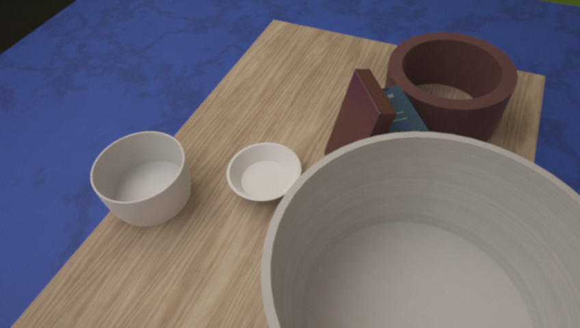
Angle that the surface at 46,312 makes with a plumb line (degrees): 90
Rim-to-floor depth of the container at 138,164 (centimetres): 3.1
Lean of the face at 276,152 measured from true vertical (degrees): 34
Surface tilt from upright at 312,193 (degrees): 5
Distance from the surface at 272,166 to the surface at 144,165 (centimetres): 10.4
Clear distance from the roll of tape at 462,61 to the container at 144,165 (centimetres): 16.8
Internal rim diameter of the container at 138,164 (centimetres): 6.4
